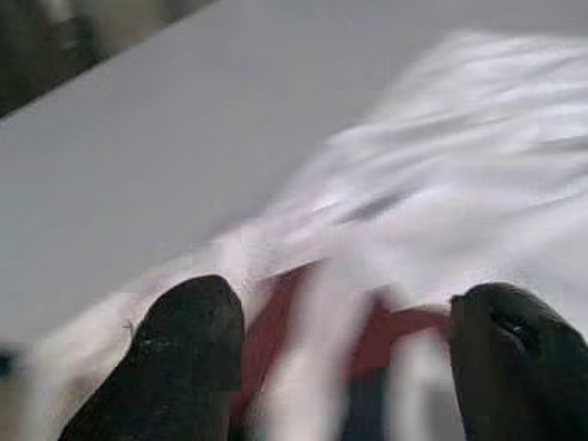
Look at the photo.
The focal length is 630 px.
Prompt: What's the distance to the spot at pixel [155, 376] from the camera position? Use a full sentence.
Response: The scene depth at the spot at pixel [155, 376] is 7.0 centimetres.

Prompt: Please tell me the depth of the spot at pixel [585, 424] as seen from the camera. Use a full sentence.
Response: From the look of it, the spot at pixel [585, 424] is 6.4 centimetres from the camera.

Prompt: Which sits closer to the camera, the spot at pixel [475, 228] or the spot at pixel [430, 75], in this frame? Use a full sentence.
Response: The spot at pixel [475, 228] and the spot at pixel [430, 75] differ in depth, and the closer of them is the spot at pixel [475, 228].

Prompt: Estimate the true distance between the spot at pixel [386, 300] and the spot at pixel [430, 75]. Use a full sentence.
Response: The 3D distance between the spot at pixel [386, 300] and the spot at pixel [430, 75] comes to 19.5 centimetres.

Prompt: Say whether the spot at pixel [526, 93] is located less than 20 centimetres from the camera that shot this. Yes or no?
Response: No

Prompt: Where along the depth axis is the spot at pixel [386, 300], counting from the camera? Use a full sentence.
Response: The distance between the camera and the spot at pixel [386, 300] comes out to 17.7 centimetres.

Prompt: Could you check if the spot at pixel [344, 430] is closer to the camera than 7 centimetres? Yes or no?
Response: No

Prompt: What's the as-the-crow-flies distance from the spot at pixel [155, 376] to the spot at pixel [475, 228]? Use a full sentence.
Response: From the spot at pixel [155, 376] to the spot at pixel [475, 228] it is 15.8 centimetres.

